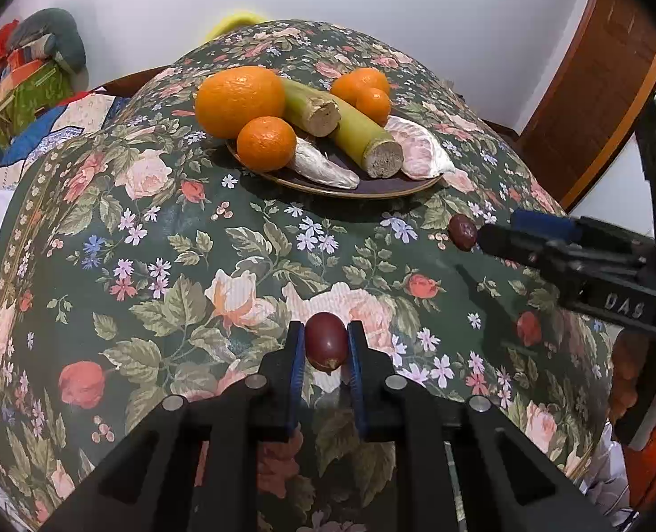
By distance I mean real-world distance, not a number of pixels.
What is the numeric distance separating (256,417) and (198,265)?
9.8 cm

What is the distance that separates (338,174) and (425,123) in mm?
211

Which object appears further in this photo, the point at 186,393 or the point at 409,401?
the point at 186,393

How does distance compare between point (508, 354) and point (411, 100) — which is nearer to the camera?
point (508, 354)

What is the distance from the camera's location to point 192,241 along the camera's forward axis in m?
0.146

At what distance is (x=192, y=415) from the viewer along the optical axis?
0.065 metres

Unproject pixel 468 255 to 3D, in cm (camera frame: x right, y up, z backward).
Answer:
(9.9, 0.7, -17.6)

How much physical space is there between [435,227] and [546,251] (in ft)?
0.307

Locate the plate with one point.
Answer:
(371,190)

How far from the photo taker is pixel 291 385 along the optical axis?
0.262 feet

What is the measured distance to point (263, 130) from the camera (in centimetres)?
14.4

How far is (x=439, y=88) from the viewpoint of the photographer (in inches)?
17.47

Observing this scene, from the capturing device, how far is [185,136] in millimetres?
195

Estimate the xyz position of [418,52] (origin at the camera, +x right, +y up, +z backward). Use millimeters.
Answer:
(524, 1228, -1162)

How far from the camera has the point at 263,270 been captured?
0.477 feet

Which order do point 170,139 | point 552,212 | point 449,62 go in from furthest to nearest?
point 449,62
point 552,212
point 170,139

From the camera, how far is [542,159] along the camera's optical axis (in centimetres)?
144.7

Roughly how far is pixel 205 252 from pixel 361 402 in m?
0.116
